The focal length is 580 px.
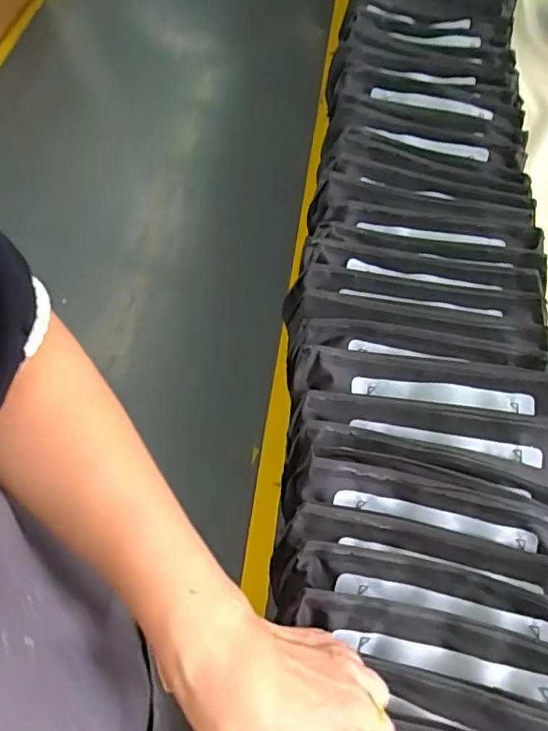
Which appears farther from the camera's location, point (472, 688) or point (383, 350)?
point (383, 350)

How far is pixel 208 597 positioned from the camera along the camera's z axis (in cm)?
29.5

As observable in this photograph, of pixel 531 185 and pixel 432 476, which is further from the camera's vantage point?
pixel 531 185

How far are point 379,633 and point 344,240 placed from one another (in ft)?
1.261

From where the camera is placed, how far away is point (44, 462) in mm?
307

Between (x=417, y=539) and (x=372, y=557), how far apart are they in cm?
4.5

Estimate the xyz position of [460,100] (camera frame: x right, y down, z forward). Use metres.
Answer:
(0.238, -0.336, 0.702)

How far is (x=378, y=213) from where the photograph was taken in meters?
0.631

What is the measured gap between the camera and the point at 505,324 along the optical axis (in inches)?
20.75

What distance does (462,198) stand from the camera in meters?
0.631

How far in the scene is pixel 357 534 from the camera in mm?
446

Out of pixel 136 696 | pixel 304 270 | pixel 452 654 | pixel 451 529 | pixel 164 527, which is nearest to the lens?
pixel 164 527

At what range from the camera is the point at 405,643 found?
402 millimetres

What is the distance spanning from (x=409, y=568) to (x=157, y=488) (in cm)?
21.0

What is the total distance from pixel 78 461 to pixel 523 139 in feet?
2.041

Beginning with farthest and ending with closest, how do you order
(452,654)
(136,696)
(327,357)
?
(327,357), (452,654), (136,696)

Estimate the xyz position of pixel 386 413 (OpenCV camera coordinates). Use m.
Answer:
(0.099, 0.041, 0.491)

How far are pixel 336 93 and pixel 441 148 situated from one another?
0.493ft

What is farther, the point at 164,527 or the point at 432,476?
the point at 432,476

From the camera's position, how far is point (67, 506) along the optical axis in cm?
30.5

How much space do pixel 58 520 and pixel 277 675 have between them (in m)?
0.133

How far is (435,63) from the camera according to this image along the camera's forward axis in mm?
753

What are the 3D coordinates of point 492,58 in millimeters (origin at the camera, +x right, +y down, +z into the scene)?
(300, -421, 752)
